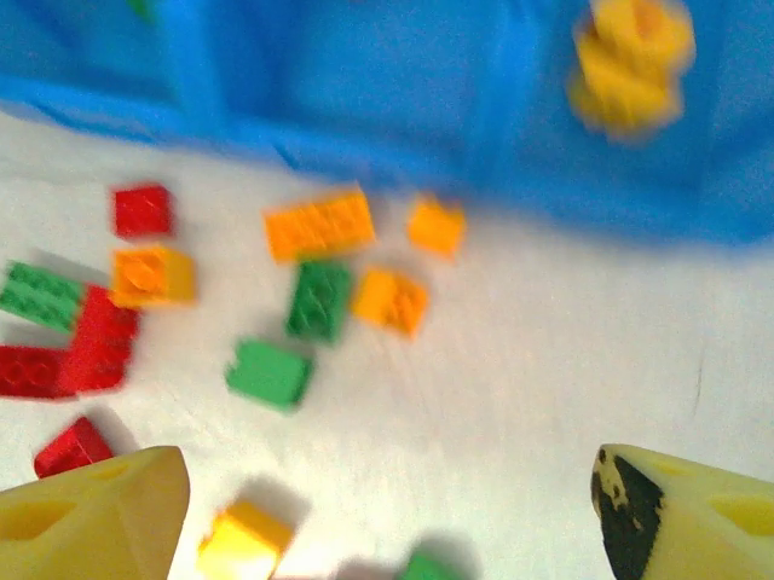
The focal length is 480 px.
Q: Sweeping your gaze from the left side of the picture, which of the red block at [79, 446] or the yellow lego at [248, 543] would you notice later?
A: the yellow lego
Q: Suppose the picture is mirrored top-to-bottom. Is the yellow lego at [248, 543] then to the right or left of the red lego at [98, 355]?
A: right
